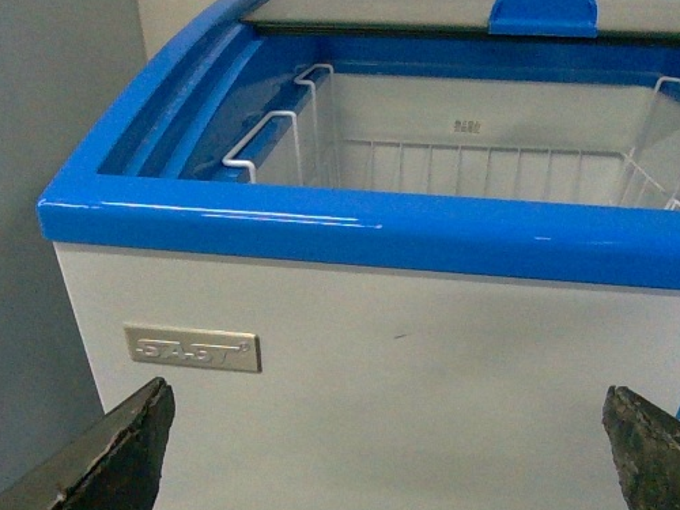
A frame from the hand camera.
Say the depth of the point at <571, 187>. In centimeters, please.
75 centimeters
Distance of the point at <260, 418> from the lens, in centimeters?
30 centimeters
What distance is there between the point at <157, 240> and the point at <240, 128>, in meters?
0.19 meters
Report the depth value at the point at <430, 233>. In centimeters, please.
23 centimeters
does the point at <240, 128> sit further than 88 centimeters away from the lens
no
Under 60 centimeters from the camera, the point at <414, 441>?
yes
